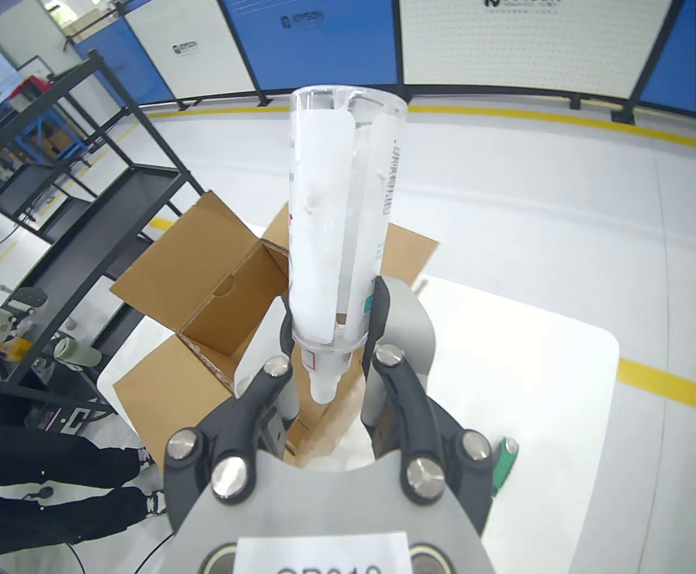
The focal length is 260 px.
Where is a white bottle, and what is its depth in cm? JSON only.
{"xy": [344, 130], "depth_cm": 7.8}
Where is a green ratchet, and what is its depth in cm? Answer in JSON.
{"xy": [506, 451], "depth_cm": 37.0}
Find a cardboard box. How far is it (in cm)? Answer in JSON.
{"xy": [209, 280], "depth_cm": 46.5}
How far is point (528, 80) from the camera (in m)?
1.660
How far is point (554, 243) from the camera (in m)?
1.213
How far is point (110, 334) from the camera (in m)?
1.293
